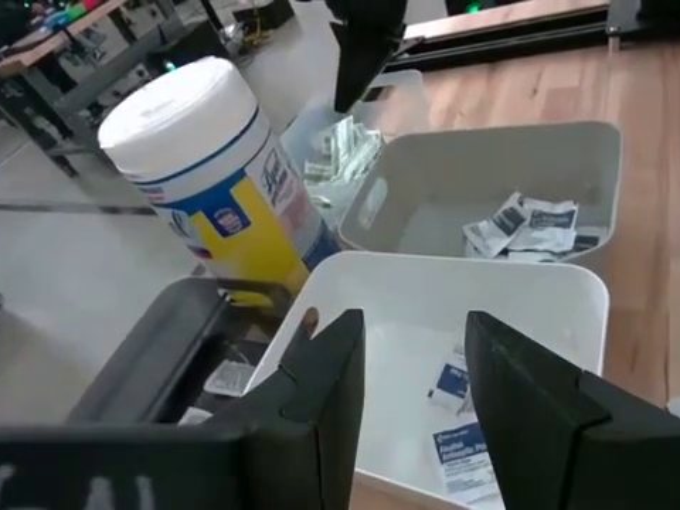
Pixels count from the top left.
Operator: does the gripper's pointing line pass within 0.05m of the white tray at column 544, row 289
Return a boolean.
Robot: False
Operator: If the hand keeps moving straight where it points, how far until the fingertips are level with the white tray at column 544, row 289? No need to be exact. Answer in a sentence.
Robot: The approach depth from the fingertips to the white tray at column 544, row 289 is about 16cm.
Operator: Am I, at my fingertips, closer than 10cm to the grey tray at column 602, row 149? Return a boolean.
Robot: False
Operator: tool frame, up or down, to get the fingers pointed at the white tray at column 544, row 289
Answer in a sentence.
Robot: To aim directly at the white tray at column 544, row 289, the end effector must shift, in its own frame, down.
